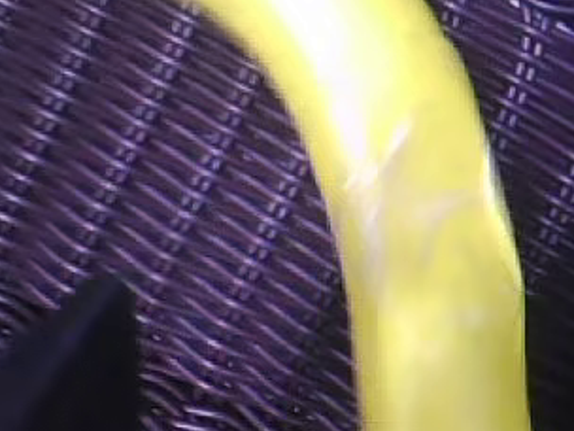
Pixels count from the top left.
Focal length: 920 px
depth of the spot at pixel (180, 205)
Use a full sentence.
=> From where the picture was taken, the spot at pixel (180, 205) is about 23.6 cm away.
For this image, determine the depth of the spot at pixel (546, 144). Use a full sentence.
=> The scene depth at the spot at pixel (546, 144) is 20.9 cm.
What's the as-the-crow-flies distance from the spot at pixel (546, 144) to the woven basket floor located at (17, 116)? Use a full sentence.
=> Measured point to point, the spot at pixel (546, 144) and the woven basket floor located at (17, 116) are 13.2 cm apart.
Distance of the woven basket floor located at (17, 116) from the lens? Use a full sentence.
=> Looking through the camera, the woven basket floor located at (17, 116) is about 24.2 cm away.
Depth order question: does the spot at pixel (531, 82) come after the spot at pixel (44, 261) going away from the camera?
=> No.
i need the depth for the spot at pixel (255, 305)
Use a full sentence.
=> The distance between the camera and the spot at pixel (255, 305) comes out to 23.5 cm.
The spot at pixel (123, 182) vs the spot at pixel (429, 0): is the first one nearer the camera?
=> No.
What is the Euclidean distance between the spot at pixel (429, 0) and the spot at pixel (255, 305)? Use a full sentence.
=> The vector from the spot at pixel (429, 0) to the spot at pixel (255, 305) has a length of 8.7 cm.
